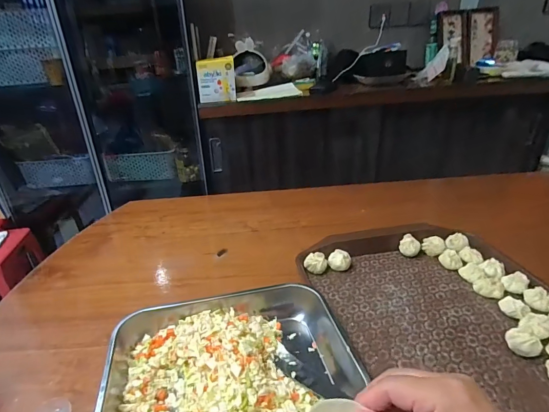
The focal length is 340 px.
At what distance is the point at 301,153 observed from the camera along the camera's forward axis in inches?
58.95

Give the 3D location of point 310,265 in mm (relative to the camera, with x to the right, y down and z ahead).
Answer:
(53, 90, 529)

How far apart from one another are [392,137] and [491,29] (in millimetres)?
730

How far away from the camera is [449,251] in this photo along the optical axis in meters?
0.547

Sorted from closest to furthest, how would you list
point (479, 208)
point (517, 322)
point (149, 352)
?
1. point (149, 352)
2. point (517, 322)
3. point (479, 208)

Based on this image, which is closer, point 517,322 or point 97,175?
point 517,322

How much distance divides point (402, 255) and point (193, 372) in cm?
36.8

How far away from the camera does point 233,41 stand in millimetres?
1577

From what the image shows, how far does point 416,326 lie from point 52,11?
1507 millimetres

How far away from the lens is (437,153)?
164.5cm

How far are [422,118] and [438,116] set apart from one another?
0.212 ft

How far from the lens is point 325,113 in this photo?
1430mm

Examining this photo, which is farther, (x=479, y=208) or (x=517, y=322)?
(x=479, y=208)

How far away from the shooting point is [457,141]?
5.364 ft

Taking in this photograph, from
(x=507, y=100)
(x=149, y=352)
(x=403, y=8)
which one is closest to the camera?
(x=149, y=352)

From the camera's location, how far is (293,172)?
1532mm

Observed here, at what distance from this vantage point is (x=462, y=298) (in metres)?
0.480

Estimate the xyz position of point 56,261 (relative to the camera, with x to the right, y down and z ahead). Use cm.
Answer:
(-38.6, 9.8, 57.7)

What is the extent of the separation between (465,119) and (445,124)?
0.078 metres

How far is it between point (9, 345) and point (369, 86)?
1.503m

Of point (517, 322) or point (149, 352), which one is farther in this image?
point (517, 322)

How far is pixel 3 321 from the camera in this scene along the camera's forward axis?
0.445 m

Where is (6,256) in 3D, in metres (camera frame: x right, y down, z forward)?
(-1.057, 0.197, 1.264)
